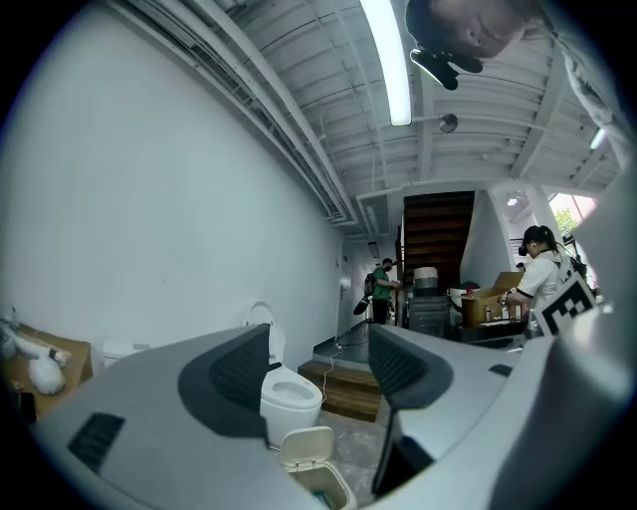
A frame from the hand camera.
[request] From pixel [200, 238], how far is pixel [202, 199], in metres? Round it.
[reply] 0.26 meters
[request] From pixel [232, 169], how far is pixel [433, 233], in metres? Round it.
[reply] 3.20 meters
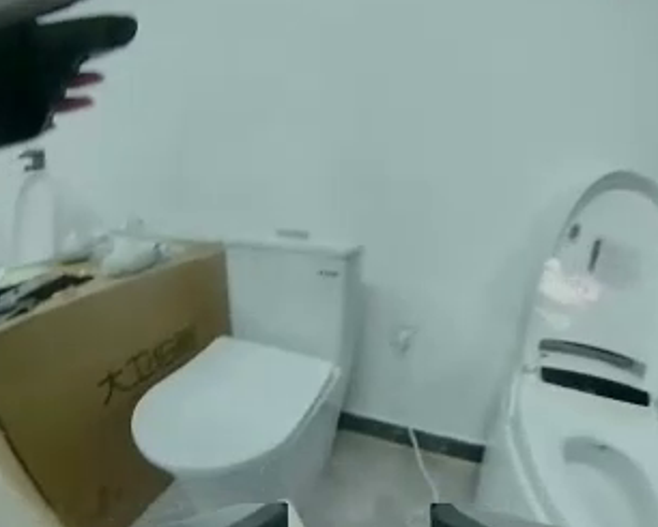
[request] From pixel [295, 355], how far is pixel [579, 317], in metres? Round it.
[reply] 0.71 meters
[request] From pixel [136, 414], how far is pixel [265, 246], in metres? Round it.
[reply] 0.48 meters
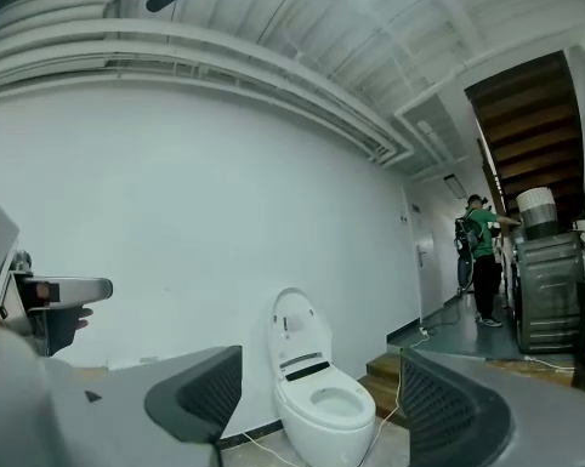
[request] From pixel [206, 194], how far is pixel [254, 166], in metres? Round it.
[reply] 0.41 meters
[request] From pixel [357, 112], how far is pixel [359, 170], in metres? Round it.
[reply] 0.65 meters
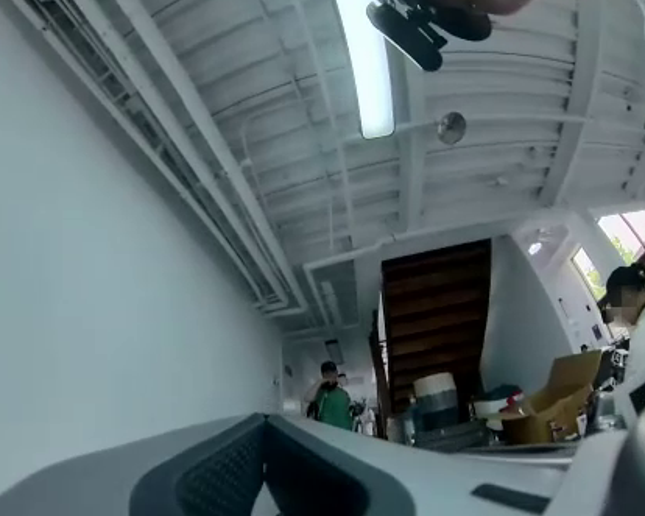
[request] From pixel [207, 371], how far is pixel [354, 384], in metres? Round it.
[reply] 4.52 meters
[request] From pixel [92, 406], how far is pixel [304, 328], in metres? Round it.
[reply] 2.94 meters
